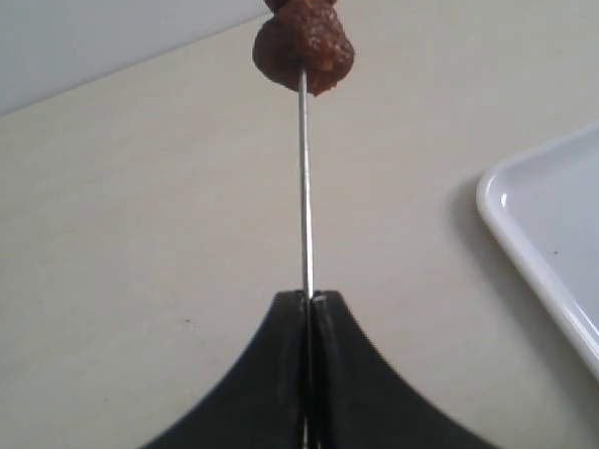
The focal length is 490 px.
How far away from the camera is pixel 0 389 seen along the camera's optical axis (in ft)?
0.939

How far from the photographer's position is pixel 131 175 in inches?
13.71

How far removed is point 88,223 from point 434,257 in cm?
22.4

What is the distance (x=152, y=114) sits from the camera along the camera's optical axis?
37.4 cm

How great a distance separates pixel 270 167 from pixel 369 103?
0.087 metres

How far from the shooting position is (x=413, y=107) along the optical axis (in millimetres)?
346

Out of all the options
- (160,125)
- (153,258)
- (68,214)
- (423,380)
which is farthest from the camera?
(160,125)

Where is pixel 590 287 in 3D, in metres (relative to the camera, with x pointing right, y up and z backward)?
(0.155, -0.033, -0.269)

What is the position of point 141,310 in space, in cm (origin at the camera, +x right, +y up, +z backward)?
(-9.3, -5.0, -29.8)

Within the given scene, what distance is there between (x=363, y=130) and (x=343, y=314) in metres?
0.255

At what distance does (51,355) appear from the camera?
292 millimetres

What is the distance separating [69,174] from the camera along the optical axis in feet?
1.168

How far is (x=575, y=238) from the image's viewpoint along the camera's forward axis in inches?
11.12

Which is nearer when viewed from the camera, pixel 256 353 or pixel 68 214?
pixel 256 353

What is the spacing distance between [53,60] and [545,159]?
356 mm

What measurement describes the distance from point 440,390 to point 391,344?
32 millimetres

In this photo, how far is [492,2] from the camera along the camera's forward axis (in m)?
0.387

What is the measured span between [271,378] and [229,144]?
0.938ft

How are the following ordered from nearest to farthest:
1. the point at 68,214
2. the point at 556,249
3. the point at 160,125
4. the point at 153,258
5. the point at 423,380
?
1. the point at 423,380
2. the point at 556,249
3. the point at 153,258
4. the point at 68,214
5. the point at 160,125

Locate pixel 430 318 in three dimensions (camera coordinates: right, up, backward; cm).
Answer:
(7.1, -5.1, -27.3)

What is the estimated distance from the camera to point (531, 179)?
11.94 inches

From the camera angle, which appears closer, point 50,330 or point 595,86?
point 50,330

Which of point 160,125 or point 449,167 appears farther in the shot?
point 160,125
